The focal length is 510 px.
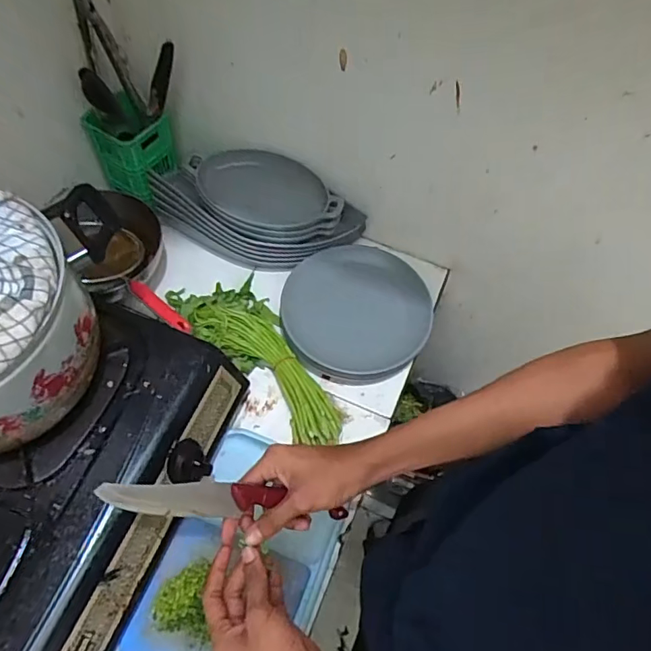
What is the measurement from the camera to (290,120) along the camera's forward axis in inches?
33.95

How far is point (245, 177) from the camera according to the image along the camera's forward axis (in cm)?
78.3

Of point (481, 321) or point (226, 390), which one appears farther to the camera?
point (481, 321)

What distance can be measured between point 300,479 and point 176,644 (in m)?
0.269

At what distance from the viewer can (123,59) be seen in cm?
70.2

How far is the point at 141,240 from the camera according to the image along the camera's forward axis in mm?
803

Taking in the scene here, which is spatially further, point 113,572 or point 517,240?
point 517,240

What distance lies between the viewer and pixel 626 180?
0.630 meters

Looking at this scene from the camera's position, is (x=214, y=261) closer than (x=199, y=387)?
No

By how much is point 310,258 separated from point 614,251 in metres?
0.443

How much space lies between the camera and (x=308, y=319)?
76.2cm

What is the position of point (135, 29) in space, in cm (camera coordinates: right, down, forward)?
(-27.6, -43.1, 74.5)

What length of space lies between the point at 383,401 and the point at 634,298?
427 mm

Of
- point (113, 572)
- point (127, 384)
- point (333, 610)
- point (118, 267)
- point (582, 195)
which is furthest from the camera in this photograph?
point (333, 610)

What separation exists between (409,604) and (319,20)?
611 millimetres

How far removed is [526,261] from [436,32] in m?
0.382

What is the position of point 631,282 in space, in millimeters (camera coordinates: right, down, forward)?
(461, -65, 771)

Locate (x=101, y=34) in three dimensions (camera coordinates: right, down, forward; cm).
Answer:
(-29.3, -38.2, 67.1)

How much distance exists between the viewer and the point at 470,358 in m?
1.061

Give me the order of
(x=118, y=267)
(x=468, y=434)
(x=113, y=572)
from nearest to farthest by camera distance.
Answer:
(x=468, y=434)
(x=113, y=572)
(x=118, y=267)

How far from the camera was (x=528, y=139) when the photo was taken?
24.95 inches

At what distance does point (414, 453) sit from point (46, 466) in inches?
15.52

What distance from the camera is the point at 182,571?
1.948 feet
